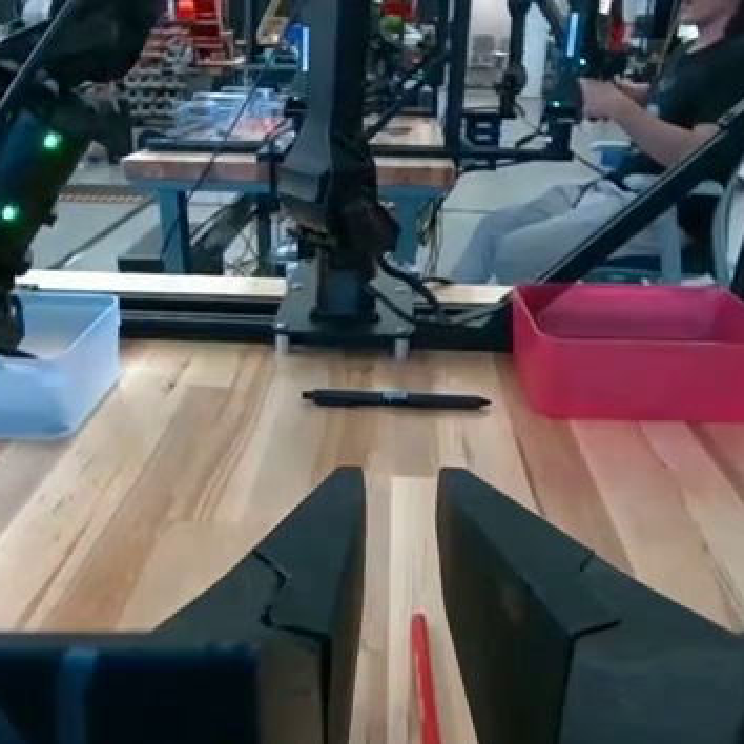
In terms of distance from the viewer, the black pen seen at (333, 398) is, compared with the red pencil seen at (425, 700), farther.
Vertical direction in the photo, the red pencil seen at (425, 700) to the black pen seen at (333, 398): up.
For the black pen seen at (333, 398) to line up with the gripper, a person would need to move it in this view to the right.
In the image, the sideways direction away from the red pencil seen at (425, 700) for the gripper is left.
